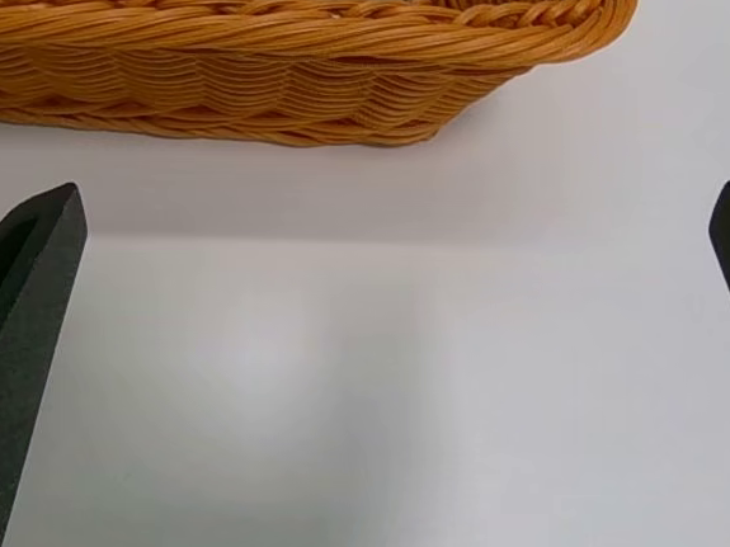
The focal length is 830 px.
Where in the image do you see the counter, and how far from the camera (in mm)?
[329, 391], 258 mm

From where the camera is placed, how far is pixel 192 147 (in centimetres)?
30.0

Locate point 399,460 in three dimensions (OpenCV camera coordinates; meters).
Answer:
(0.010, 0.056, 0.250)

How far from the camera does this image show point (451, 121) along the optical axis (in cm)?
32.4

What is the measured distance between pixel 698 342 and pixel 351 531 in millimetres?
138

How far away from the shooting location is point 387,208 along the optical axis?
0.981ft

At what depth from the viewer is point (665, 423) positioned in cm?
27.0

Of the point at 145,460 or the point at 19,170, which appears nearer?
the point at 145,460

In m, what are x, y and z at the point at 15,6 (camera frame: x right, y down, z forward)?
(-0.087, -0.066, 0.199)

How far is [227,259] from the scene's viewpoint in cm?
27.8

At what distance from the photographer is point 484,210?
0.304 m

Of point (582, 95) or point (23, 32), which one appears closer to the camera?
point (23, 32)

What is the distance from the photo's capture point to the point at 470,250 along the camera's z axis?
0.294 m

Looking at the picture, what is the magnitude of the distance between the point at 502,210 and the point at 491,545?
0.396ft

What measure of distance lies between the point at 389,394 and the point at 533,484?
5.1 centimetres

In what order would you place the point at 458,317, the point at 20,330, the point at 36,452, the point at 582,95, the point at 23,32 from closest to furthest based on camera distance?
1. the point at 20,330
2. the point at 23,32
3. the point at 36,452
4. the point at 458,317
5. the point at 582,95

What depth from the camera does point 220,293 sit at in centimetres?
27.1
